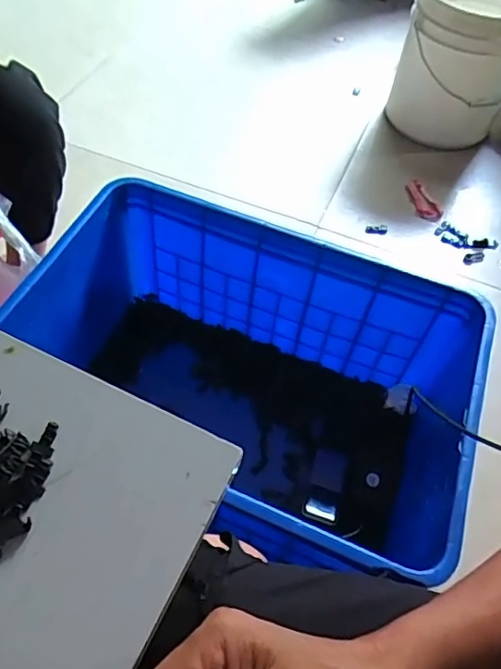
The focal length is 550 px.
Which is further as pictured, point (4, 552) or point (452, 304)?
point (452, 304)

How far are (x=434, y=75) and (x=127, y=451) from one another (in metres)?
1.31

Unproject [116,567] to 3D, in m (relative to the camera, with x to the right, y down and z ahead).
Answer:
(-0.075, 0.129, 0.304)

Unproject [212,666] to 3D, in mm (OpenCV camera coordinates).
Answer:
(-17, 143, 238)

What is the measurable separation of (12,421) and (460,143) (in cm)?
144.2

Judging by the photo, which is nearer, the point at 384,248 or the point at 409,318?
the point at 409,318

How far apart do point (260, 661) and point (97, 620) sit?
0.318 ft

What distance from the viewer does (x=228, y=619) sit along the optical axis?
25.4 cm

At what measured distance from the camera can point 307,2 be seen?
7.117ft

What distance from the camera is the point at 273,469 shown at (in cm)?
91.6

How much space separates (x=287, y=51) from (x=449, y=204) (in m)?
0.82

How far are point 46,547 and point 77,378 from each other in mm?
107

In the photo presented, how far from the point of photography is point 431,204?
1.35 meters

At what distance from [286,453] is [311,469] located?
4.8 centimetres

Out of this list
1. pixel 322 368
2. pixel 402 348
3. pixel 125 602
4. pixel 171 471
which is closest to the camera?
pixel 125 602

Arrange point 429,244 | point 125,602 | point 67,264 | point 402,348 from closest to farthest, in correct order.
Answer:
point 125,602 → point 67,264 → point 402,348 → point 429,244

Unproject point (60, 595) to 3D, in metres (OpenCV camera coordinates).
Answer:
(-0.102, 0.139, 0.293)

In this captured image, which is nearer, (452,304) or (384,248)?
(452,304)

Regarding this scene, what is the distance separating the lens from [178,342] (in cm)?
101.2

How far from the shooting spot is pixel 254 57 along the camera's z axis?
182.3 cm

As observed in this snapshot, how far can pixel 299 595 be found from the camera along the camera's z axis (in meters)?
0.38

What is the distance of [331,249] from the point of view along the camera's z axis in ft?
2.65

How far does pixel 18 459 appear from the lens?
326mm
